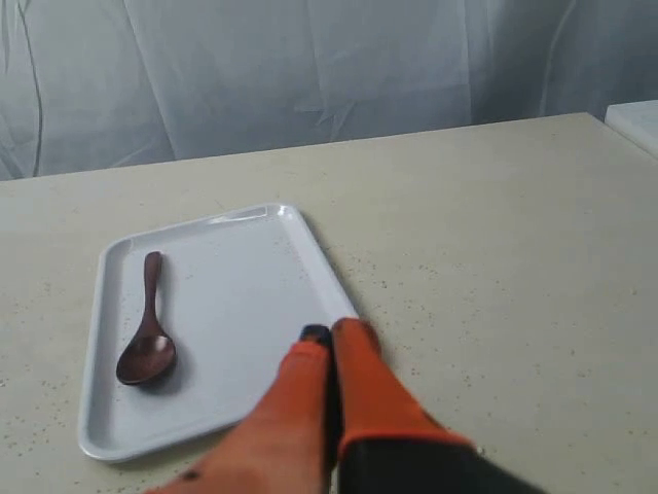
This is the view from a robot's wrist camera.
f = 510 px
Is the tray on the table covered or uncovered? The tray is uncovered.
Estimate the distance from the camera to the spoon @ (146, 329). 15.3 inches.
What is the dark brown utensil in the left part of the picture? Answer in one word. Spoon
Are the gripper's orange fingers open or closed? Closed, or nearly so
